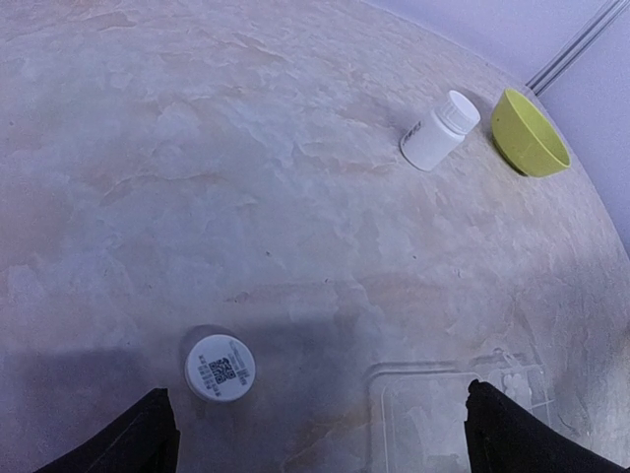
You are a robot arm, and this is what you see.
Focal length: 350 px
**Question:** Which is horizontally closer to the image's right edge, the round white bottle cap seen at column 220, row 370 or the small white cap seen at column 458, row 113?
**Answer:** The small white cap

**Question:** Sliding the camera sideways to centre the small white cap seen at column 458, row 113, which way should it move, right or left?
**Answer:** Right

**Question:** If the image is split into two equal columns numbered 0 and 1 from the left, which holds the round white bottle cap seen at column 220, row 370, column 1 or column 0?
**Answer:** Column 0

